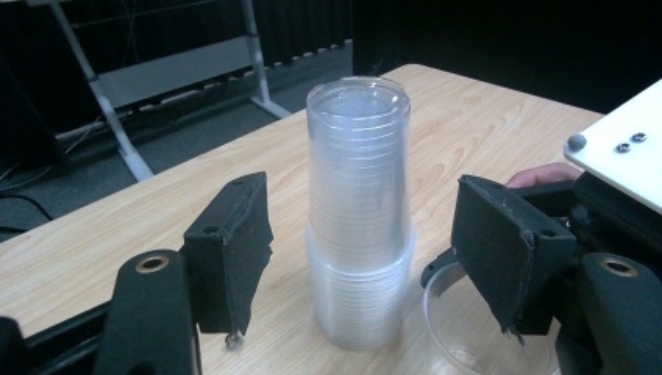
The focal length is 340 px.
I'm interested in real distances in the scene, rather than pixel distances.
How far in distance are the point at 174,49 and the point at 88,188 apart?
2.743 feet

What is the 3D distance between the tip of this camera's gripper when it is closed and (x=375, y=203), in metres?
0.061

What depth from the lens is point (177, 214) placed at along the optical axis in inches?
14.90

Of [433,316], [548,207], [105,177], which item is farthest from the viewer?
[105,177]

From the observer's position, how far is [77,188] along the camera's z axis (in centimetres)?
143.4

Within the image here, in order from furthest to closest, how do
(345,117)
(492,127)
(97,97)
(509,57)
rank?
1. (97,97)
2. (509,57)
3. (492,127)
4. (345,117)

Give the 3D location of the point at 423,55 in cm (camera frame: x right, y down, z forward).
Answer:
(35.8, -51.1, 130.5)

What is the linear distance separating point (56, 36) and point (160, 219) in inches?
70.21

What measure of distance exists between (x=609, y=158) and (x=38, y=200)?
5.972 feet

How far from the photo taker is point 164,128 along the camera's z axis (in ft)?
5.855

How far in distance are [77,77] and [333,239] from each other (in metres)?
2.065

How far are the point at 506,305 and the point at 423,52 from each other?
1.371 meters

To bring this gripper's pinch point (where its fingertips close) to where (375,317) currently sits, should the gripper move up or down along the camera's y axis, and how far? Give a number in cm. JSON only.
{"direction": "down", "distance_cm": 7.8}

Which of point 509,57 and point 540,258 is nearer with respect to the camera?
point 540,258

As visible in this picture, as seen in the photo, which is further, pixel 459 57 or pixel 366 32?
pixel 366 32

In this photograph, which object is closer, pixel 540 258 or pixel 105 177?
pixel 540 258

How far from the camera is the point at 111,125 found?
1454mm

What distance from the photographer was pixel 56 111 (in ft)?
5.625

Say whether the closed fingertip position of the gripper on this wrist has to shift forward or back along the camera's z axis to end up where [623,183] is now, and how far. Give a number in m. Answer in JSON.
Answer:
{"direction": "forward", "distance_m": 0.023}

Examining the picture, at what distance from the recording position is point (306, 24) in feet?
7.826

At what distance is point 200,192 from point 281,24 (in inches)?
85.14

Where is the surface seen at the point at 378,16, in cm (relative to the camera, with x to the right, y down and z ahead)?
(19.7, -70.9, 139.6)

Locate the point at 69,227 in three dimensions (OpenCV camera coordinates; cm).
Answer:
(-28.8, 4.3, 37.0)

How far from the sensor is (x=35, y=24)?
1.510 meters

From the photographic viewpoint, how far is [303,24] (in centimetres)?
236.7

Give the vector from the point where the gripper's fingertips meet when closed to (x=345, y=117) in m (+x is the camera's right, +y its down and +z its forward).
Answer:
(-0.003, -0.038, 0.036)

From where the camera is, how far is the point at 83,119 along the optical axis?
1.803 meters
